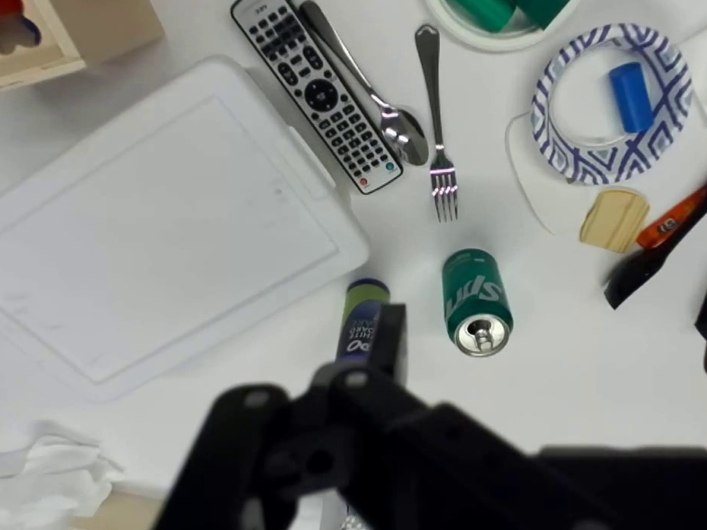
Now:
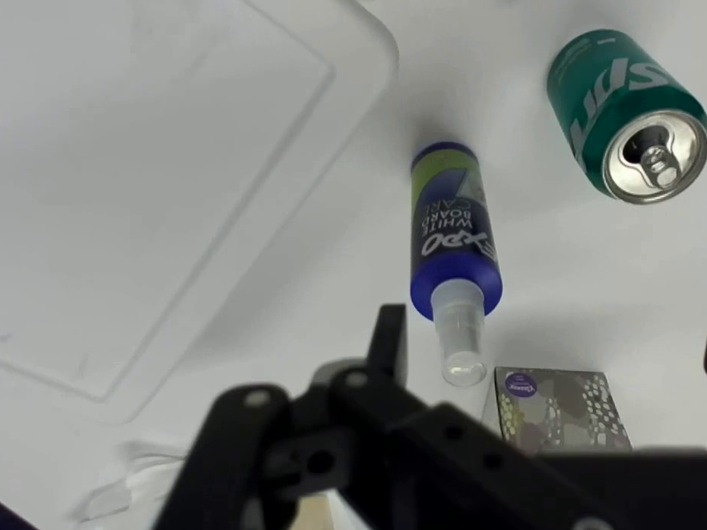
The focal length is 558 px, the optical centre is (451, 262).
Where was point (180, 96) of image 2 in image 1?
[252, 237]
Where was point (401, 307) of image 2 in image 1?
on the gripper
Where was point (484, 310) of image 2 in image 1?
hidden
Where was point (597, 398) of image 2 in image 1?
hidden
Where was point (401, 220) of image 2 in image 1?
[329, 316]
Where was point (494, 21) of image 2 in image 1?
[423, 227]
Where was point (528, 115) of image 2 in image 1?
[427, 279]
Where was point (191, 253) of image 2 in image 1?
[212, 311]
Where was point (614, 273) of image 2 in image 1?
[453, 387]
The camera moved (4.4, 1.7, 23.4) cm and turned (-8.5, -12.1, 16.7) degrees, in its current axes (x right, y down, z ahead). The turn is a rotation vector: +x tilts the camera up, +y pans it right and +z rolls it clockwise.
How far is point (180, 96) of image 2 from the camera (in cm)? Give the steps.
In image 1: (252, 237)
Lens distortion: small
With the camera's turn undone = (252, 237) rotated by (8.5, 12.1, -16.7) degrees = (364, 197)
Disparity in x = 364 − 180 = 184 px
Pixels from centre = 364 − 451 = -87 px
Depth = (focal length × move right − pixels from centre × move ahead) ÷ disparity = (558 × 4.4 − (-87) × 23.4) ÷ 184 = (2455.2 − (-2035.8)) ÷ 184 = 4491 ÷ 184 = 24.4 cm
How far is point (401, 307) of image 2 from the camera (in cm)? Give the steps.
In image 1: it moves with the camera, so can't triangulate
Depth by eye ≈ 15.0 cm
